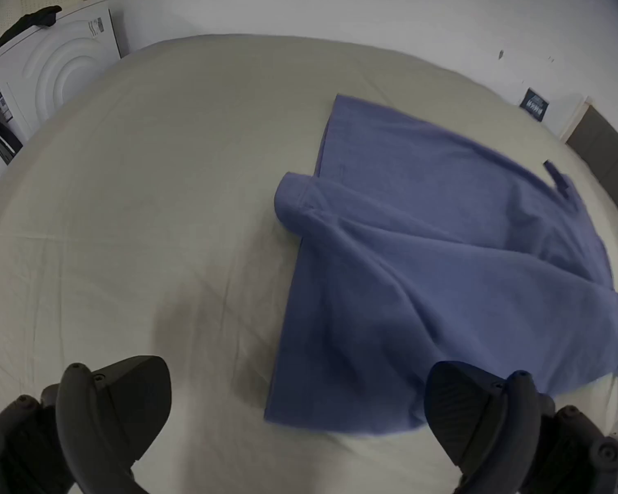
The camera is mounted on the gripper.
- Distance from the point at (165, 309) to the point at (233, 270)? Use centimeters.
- 5.0 centimeters.
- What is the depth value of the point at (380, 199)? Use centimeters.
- 17.6 centimeters.
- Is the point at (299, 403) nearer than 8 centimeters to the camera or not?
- No.
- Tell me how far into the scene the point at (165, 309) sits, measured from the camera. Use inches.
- 4.7 inches.
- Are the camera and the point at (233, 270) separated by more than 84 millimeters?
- Yes.
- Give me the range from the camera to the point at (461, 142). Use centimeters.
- 23.3 centimeters.
